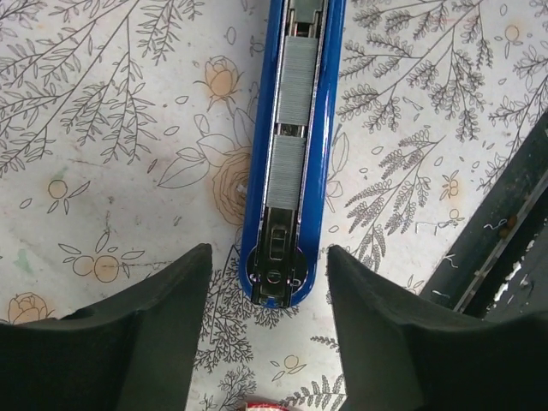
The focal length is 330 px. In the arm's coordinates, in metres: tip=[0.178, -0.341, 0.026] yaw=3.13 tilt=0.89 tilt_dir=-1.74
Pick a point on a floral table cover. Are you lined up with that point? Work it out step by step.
Floral table cover: at (128, 96)
Spot straight below the gripper: (267, 251)
Error right in the picture ≈ -0.063 m
Error up in the picture ≈ 0.071 m
Picture right, in the arm's axes = (cos(yaw), sin(yaw)) = (cos(3.13), sin(3.13)) = (-1.000, 0.012)
Picture up, in the arm's axes = (-sin(yaw), cos(yaw)) = (-0.012, -1.000)
Move = error right × picture right + error up × picture up = -0.063 × (-1.000, 0.012) + 0.071 × (-0.012, -1.000) = (0.062, -0.072) m
New position = tip + move = (0.178, -0.341) + (0.062, -0.072) = (0.240, -0.413) m
Length of the move = √(0.062² + (-0.072)²) = 0.095 m
Lined up (within 0.02 m)? 0.095 ≥ 0.02, so no
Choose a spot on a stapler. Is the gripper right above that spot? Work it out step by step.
Stapler: at (295, 111)
Spot straight below the gripper: (267, 251)
Error right in the picture ≈ 0.010 m
Error up in the picture ≈ 0.061 m
Picture right, in the arm's axes = (cos(yaw), sin(yaw)) = (cos(3.13), sin(3.13)) = (-1.000, 0.012)
Picture up, in the arm's axes = (-sin(yaw), cos(yaw)) = (-0.012, -1.000)
Move = error right × picture right + error up × picture up = 0.010 × (-1.000, 0.012) + 0.061 × (-0.012, -1.000) = (-0.011, -0.061) m
New position = tip + move = (0.178, -0.341) + (-0.011, -0.061) = (0.167, -0.402) m
Length of the move = √((-0.011)² + (-0.061)²) = 0.062 m
Lined up (within 0.02 m)? 0.062 ≥ 0.02, so no
